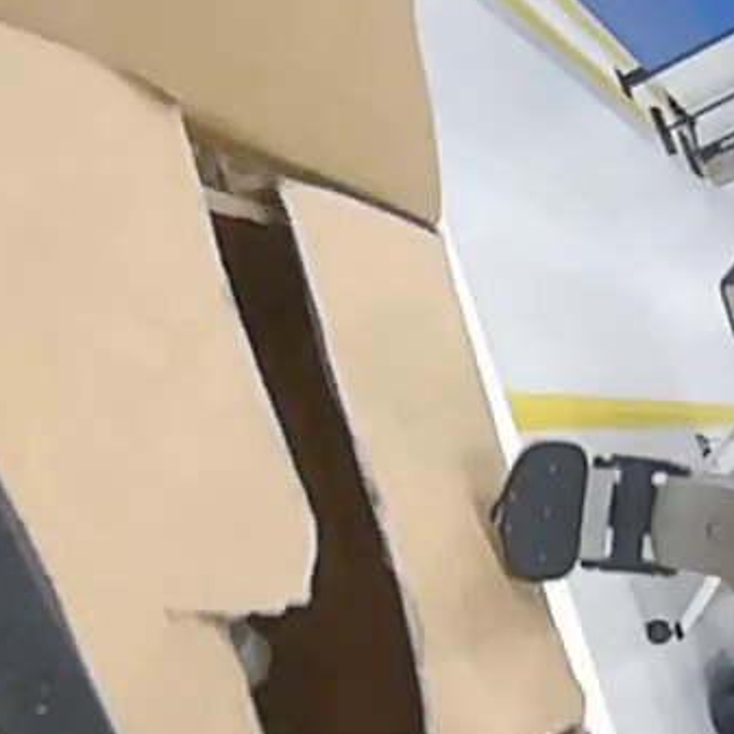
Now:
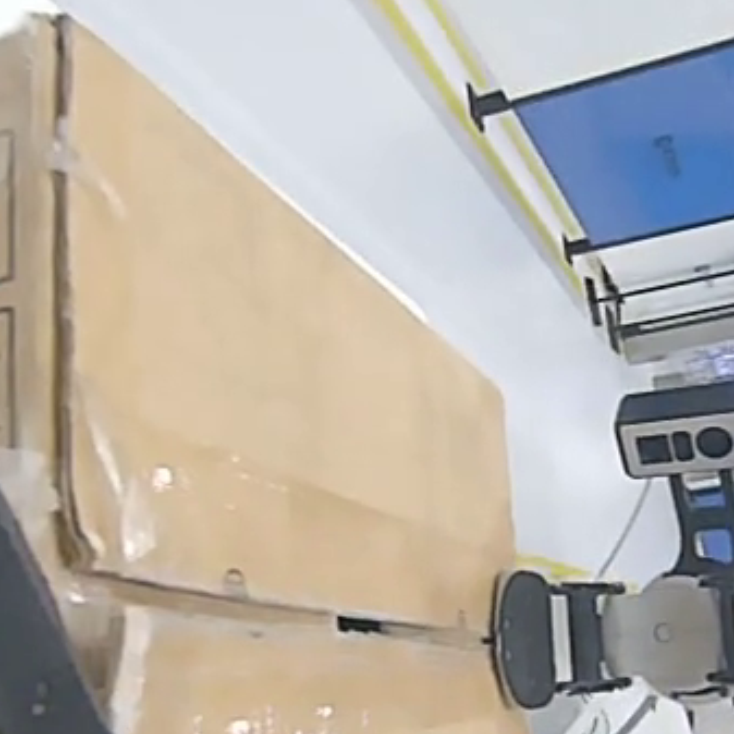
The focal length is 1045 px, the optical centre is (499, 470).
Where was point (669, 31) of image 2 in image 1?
out of view
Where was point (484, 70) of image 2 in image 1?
out of view
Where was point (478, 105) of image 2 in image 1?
out of view
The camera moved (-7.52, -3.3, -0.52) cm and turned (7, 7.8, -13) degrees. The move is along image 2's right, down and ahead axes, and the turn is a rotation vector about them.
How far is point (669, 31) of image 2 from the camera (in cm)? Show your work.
Match in image 1: out of view, so can't triangulate
Depth by eye ≈ 334.4 cm
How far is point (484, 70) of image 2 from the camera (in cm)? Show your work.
Match in image 1: out of view, so can't triangulate
Depth by eye ≈ 350.7 cm
